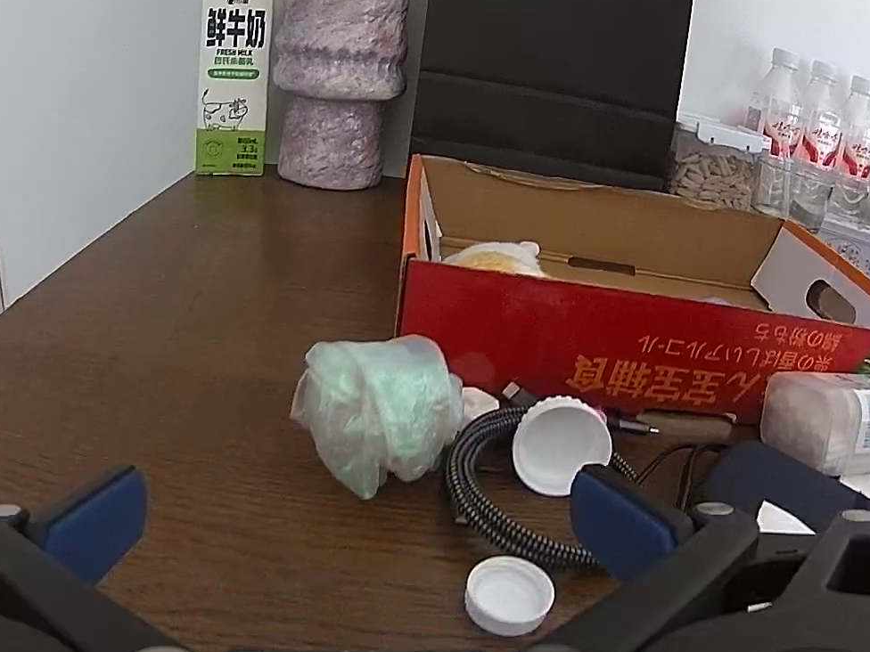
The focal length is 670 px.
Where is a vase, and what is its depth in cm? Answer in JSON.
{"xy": [342, 41], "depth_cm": 58.7}
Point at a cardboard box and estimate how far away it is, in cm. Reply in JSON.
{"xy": [664, 302], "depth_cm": 29.6}
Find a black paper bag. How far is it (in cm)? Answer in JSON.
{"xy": [560, 1], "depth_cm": 56.2}
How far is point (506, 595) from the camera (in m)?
0.205
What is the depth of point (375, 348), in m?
0.250
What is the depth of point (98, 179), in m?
0.808
